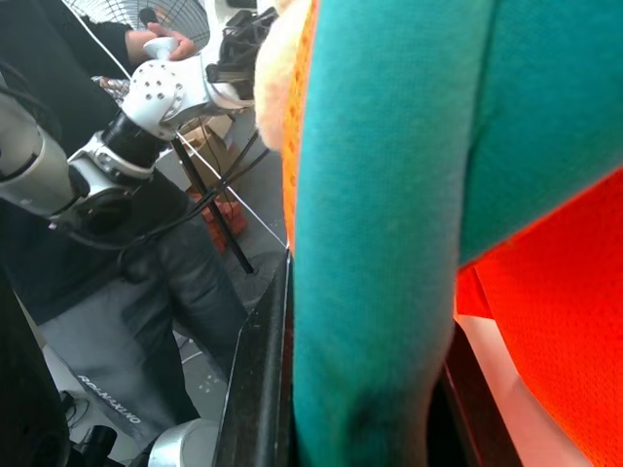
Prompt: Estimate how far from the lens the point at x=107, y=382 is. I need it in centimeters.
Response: Roughly 62.2cm from the viewpoint.

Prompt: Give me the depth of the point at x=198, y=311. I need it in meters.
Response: Around 0.759m.

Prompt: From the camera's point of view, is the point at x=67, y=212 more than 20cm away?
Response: Yes.

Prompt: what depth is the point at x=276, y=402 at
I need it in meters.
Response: Approximately 0.058m.

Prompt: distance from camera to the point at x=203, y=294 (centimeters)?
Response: Somewhere near 74.8cm.

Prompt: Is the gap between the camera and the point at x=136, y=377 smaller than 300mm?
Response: No.

